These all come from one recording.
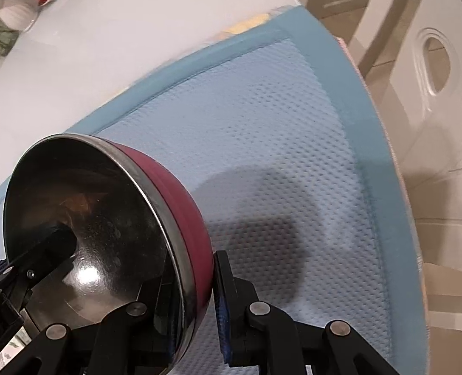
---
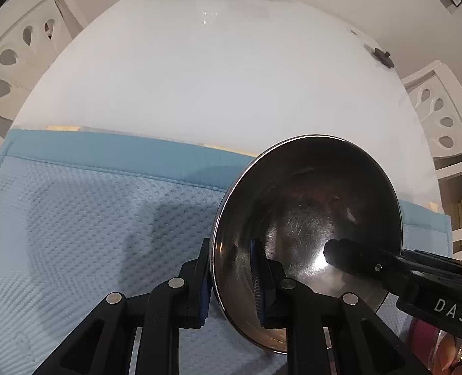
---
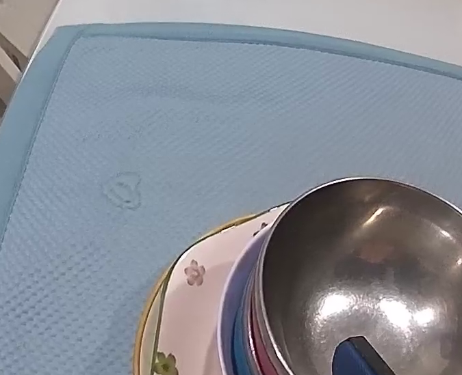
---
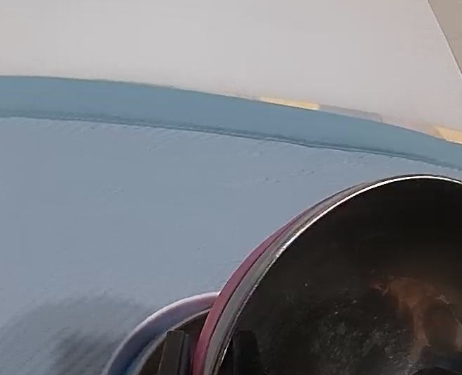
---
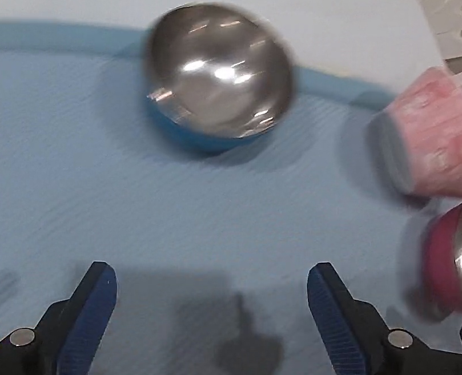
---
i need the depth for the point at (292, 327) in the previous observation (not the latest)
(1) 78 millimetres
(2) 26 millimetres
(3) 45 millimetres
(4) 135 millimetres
4
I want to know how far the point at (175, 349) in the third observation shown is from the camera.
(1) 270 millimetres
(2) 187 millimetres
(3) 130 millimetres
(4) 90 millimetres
2
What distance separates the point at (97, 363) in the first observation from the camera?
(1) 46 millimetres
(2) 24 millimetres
1
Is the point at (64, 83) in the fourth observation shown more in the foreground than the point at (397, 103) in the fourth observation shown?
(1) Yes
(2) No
1
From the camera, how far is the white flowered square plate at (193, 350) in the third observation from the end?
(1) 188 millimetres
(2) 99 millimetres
1
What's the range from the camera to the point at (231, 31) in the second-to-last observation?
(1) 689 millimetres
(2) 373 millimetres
2
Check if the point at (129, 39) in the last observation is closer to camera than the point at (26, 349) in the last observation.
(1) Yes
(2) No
2
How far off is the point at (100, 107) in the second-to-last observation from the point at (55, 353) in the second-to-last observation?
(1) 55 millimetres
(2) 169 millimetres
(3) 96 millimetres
2
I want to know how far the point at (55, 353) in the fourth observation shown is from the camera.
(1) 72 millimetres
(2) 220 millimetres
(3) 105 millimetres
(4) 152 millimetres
2
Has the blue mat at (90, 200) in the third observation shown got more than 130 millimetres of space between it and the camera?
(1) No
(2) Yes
2
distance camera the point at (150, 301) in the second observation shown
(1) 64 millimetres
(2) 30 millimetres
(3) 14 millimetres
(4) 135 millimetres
1
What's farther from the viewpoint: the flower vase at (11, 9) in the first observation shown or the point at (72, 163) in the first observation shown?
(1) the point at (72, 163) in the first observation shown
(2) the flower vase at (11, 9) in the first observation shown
2
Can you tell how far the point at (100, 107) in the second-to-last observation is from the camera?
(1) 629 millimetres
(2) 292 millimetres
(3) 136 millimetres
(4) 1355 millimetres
2
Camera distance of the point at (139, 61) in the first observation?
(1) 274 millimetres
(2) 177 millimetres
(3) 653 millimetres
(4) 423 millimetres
1
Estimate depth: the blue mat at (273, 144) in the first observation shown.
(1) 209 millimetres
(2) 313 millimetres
1
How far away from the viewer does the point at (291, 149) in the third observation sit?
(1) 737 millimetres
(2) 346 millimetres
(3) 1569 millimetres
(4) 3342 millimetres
2
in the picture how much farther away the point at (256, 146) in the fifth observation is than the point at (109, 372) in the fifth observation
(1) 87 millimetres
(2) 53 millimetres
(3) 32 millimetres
1
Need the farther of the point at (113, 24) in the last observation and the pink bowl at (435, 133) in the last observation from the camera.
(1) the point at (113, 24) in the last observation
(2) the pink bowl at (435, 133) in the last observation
1
